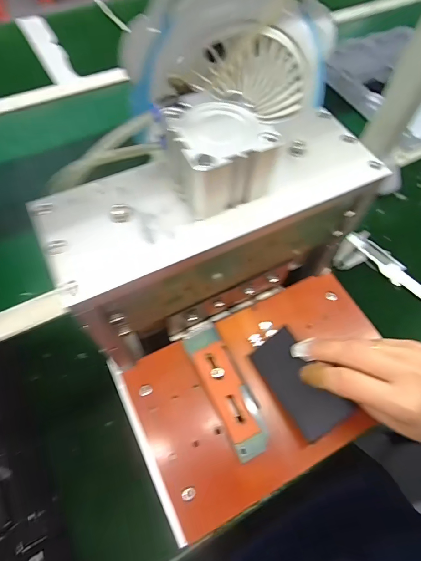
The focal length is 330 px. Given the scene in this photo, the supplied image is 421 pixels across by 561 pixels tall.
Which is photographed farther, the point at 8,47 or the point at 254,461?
the point at 8,47

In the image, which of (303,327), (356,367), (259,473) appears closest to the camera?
(356,367)

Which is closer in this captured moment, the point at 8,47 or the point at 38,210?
the point at 38,210

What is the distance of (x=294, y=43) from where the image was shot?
372 mm

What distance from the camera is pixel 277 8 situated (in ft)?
1.127

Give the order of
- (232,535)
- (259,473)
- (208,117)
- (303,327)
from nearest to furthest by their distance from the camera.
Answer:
1. (208,117)
2. (259,473)
3. (303,327)
4. (232,535)

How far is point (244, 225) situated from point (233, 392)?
0.143m

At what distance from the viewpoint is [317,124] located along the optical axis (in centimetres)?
25.0

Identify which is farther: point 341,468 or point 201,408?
point 341,468

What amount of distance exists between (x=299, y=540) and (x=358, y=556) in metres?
0.069

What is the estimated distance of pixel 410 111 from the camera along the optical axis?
458 millimetres

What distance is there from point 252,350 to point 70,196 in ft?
0.639

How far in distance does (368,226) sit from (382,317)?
0.475 ft

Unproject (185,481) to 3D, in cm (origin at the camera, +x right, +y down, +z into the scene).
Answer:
(-1.9, 15.5, 25.7)

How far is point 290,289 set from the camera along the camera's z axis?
1.115ft

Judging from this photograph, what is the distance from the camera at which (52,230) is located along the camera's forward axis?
197mm

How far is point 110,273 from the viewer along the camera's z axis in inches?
7.36

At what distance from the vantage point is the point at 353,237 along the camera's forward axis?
0.492m

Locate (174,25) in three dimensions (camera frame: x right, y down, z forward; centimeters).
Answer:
(-3.8, -26.8, 35.0)

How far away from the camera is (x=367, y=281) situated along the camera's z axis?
1.585 ft

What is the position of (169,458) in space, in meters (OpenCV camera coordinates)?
(-0.032, 0.140, 0.263)

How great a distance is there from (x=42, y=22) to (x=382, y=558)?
1137mm

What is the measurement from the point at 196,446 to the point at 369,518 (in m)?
0.297
